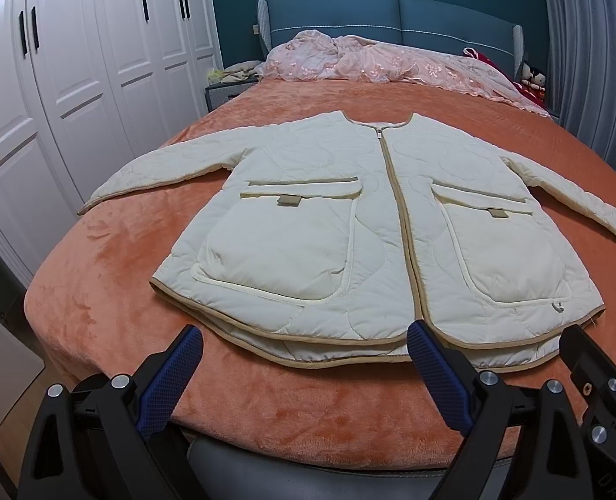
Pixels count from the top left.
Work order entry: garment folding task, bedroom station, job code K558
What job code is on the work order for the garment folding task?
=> The job code is K558.
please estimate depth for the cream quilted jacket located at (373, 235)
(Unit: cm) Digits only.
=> 27.8
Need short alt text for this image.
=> A zipped, long-sleeved quilted jacket laid flat on a bed in front of a robot's grippers.
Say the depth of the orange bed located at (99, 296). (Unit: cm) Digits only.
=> 25.1
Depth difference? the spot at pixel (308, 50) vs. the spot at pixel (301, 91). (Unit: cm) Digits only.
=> 18.6
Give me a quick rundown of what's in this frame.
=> A cream quilted jacket with tan trim is spread out on a bed with a fuzzy orange cover. White paneled doors with dark handles are on the left, and a blue-green headboard with a rumpled pink bedspread is at the back. Black gripper arms with blue pads reach in from the bottom edge.
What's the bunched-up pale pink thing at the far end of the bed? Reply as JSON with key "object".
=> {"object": "bedding"}
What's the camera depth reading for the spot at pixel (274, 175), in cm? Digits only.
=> 38.8
